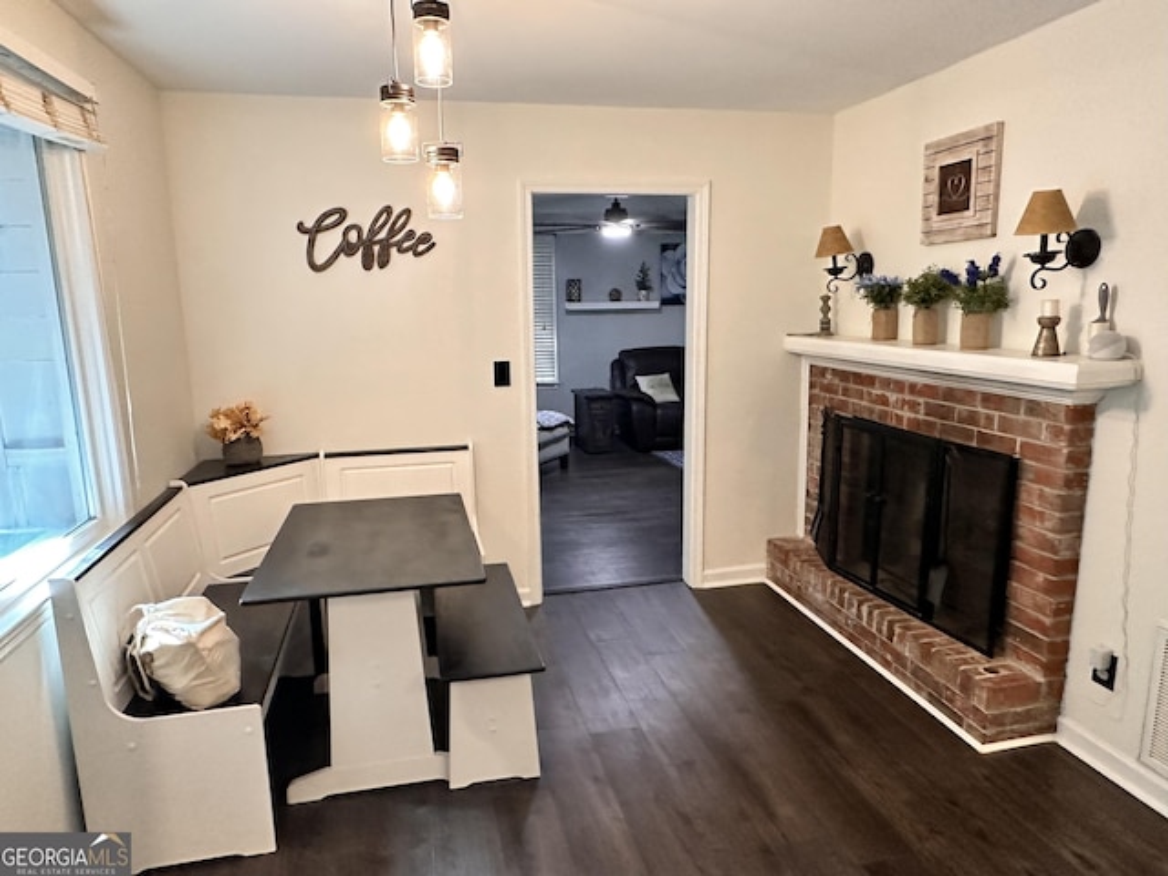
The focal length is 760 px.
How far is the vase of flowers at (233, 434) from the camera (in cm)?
331.1
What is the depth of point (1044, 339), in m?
2.475
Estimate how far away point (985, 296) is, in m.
2.795
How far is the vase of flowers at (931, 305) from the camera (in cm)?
307.9
